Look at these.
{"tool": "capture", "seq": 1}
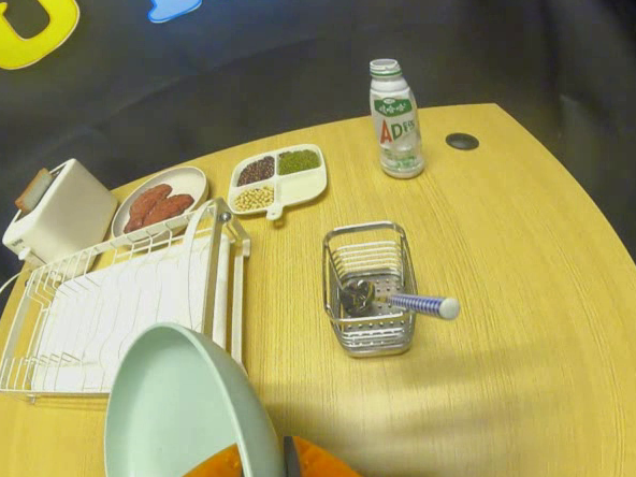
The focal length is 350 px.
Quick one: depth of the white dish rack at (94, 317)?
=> 434 millimetres, roughly.
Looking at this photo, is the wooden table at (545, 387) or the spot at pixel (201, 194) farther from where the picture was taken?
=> I think the spot at pixel (201, 194).
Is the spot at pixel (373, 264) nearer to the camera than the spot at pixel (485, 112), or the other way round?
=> The spot at pixel (373, 264) is closest.
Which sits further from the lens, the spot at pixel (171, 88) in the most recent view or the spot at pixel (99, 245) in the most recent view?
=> the spot at pixel (171, 88) in the most recent view
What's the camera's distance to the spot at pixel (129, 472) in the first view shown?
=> I'd say 171 millimetres.
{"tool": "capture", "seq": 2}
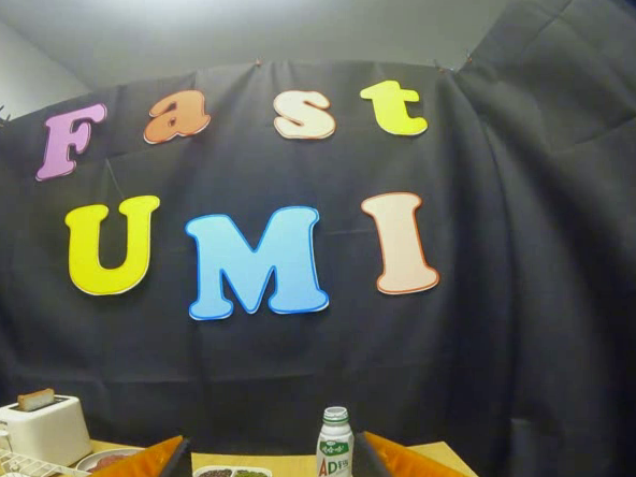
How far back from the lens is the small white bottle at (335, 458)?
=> 418 millimetres.
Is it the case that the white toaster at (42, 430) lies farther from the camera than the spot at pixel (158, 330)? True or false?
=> false
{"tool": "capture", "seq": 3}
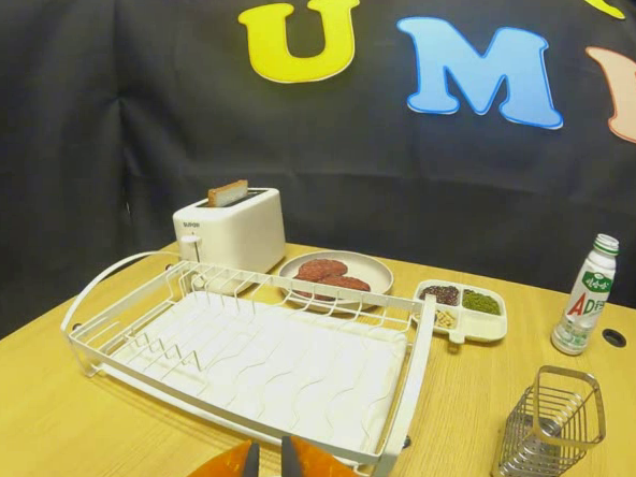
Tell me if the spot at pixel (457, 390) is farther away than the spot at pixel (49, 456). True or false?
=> true
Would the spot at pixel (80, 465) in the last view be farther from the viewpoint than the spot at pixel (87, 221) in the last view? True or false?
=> false
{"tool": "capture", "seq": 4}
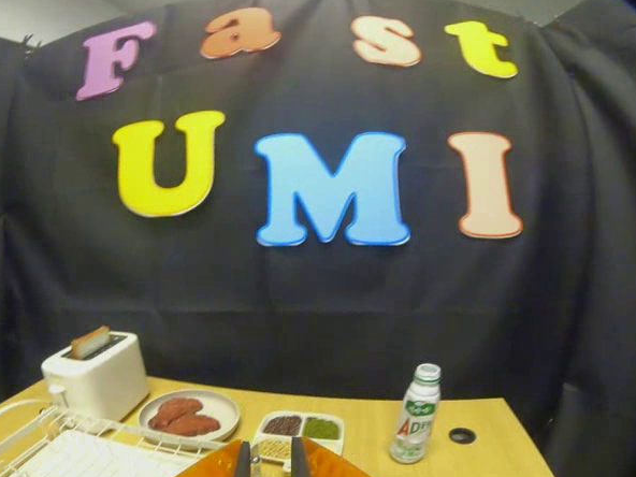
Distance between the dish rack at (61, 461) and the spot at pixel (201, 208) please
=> About 683 millimetres apart.
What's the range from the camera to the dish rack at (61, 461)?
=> I'd say 338 millimetres.
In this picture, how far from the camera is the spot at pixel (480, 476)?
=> The depth is 394 millimetres.
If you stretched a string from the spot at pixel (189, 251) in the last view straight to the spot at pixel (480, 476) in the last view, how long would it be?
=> Approximately 814 millimetres.
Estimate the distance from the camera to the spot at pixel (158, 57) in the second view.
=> It's about 1284 millimetres away.
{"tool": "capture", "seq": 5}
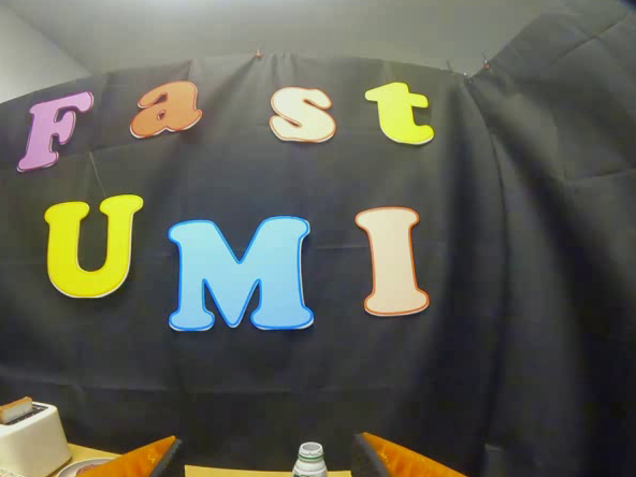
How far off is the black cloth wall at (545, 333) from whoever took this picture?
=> 680 millimetres or so.
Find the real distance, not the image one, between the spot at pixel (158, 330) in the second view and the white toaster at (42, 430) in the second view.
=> The distance is about 419 millimetres.
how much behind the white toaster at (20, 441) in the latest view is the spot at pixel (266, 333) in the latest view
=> Estimated 420 millimetres.
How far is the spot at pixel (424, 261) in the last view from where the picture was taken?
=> Depth: 859 millimetres.
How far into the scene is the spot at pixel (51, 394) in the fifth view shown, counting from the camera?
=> 654 millimetres or so.
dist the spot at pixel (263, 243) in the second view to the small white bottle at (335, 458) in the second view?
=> 599 millimetres
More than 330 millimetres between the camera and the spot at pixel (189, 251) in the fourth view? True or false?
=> true
